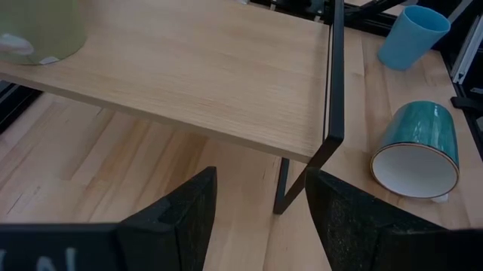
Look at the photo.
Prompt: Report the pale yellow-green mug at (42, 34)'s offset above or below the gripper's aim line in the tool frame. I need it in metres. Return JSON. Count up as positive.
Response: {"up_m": 0.067}

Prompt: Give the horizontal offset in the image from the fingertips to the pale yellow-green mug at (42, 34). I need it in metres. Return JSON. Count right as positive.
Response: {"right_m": -0.169}

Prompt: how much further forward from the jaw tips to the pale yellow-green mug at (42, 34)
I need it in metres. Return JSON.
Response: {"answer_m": 0.109}

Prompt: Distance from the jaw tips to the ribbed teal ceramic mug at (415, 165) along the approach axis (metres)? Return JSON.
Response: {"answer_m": 0.190}

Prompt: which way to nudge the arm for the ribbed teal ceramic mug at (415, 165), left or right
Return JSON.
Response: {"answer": "right"}

